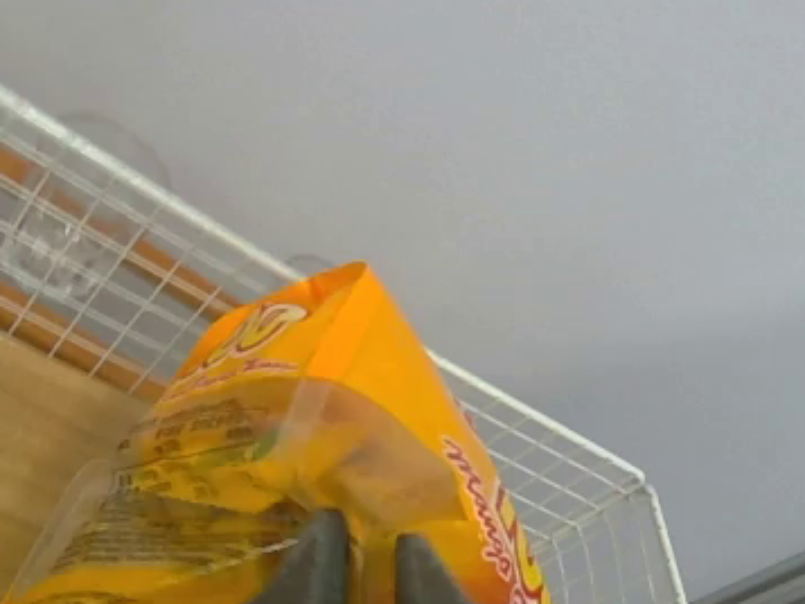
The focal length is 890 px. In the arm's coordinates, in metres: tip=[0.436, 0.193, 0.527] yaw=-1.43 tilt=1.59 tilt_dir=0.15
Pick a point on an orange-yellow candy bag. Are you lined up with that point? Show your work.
Orange-yellow candy bag: at (325, 402)
Spot straight below the gripper: (368, 537)
Gap right in the image ≈ -0.017 m
Gap up in the image ≈ 0.015 m
Image right, in the arm's axes = (cos(yaw), sin(yaw)) = (cos(-1.43), sin(-1.43)) = (0.140, -0.990)
Image up, in the arm's axes = (-sin(yaw), cos(yaw)) = (0.990, 0.140)
Move = gap right × image right + gap up × image up = -0.017 × (0.140, -0.990) + 0.015 × (0.990, 0.140) = (0.012, 0.019) m
Target = tip + move = (0.436, 0.193) + (0.012, 0.019) = (0.448, 0.212) m
Length of the move = √(0.012² + 0.019²) = 0.022 m
Lined up (within 0.02 m)? 0.022 ≥ 0.02, so no
